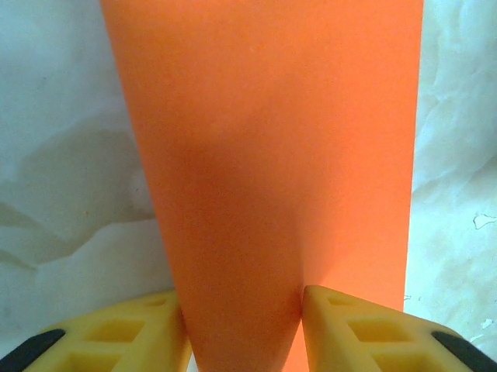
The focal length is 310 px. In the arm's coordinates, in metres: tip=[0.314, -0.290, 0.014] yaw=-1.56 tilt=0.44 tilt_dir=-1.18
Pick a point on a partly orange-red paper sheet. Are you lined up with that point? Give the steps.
Partly orange-red paper sheet: pixel (272, 106)
Spot straight below the gripper: (246, 299)
Error right in the picture ≈ 0.006 m
Error up in the picture ≈ 0.058 m
Picture right, in the arm's axes = (cos(yaw), sin(yaw)) = (cos(-1.56), sin(-1.56)) = (0.011, -1.000)
Picture up, in the arm's axes = (-sin(yaw), cos(yaw)) = (1.000, 0.011)
Move = error right × picture right + error up × picture up = 0.006 × (0.011, -1.000) + 0.058 × (1.000, 0.011) = (0.058, -0.005) m
Target = tip + move = (0.314, -0.290) + (0.058, -0.005) = (0.372, -0.295) m
Length of the move = √(0.058² + (-0.005)²) = 0.058 m
Lined up (within 0.02 m)? 0.058 ≥ 0.02, so no
